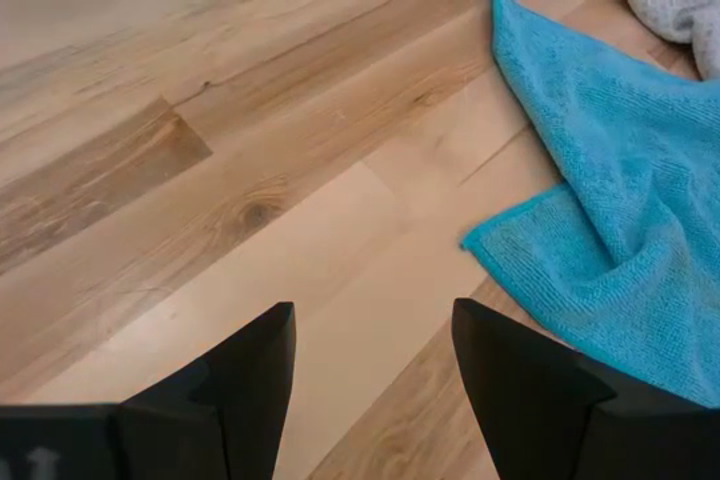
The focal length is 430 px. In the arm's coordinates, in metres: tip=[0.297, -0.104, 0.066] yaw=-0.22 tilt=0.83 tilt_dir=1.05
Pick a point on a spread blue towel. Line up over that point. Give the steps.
Spread blue towel: at (623, 240)
Spot straight below the gripper: (300, 366)
Gap right in the picture ≈ 0.171 m
Gap up in the picture ≈ 0.071 m
Picture right, in the arm's axes = (cos(yaw), sin(yaw)) = (cos(-0.22), sin(-0.22)) = (0.976, -0.218)
Picture up, in the arm's axes = (-sin(yaw), cos(yaw)) = (0.218, 0.976)
Move = gap right · picture right + gap up · picture up = 0.171 · (0.976, -0.218) + 0.071 · (0.218, 0.976) = (0.182, 0.032) m
Goal = tip + move = (0.297, -0.104) + (0.182, 0.032) = (0.479, -0.072) m
Length of the move = √(0.182² + 0.032²) = 0.185 m
Lined up before moving (within 0.02 m)? 0.185 ≥ 0.02, so no
